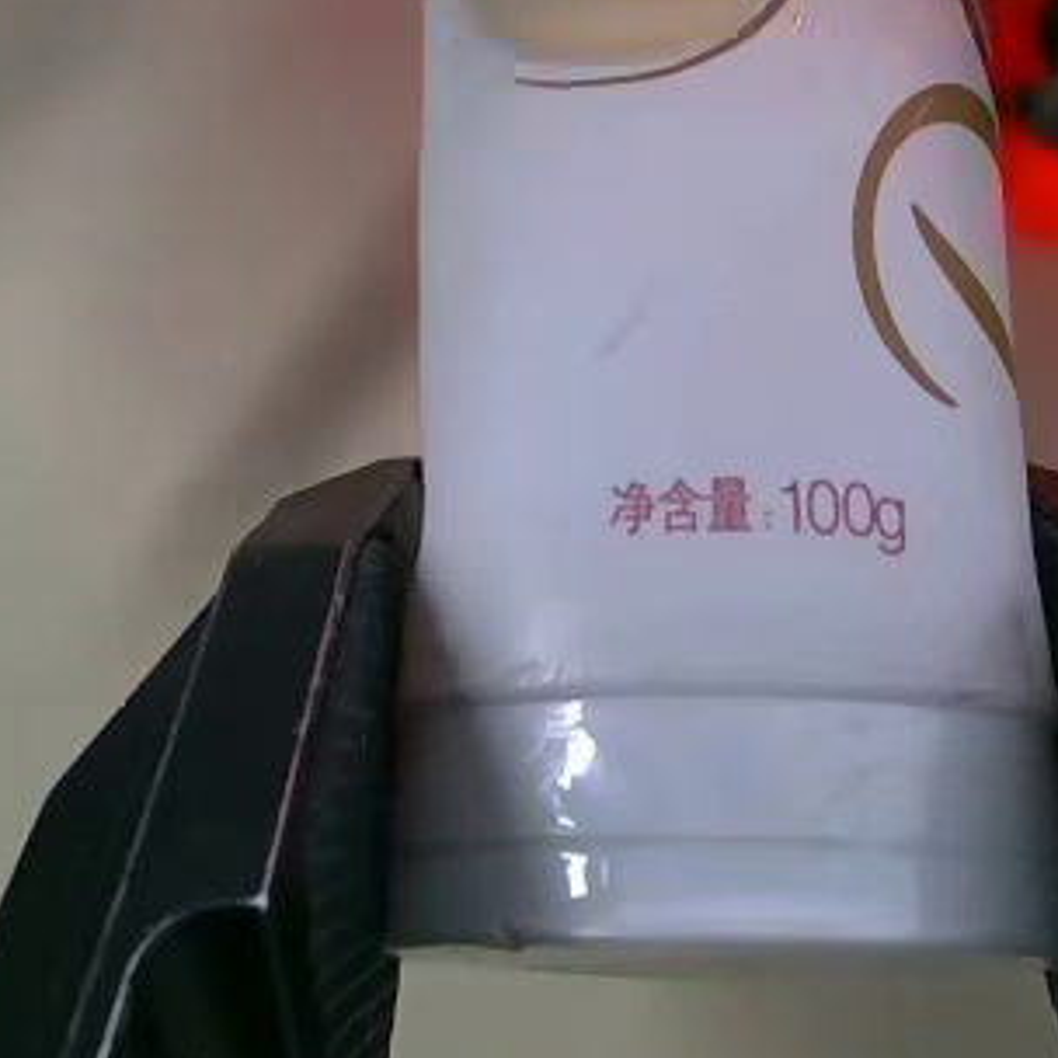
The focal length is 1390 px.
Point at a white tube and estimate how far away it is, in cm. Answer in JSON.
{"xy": [729, 697], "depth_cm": 7.2}
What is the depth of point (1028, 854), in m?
0.073
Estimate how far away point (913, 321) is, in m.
0.084
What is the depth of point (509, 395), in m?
0.085
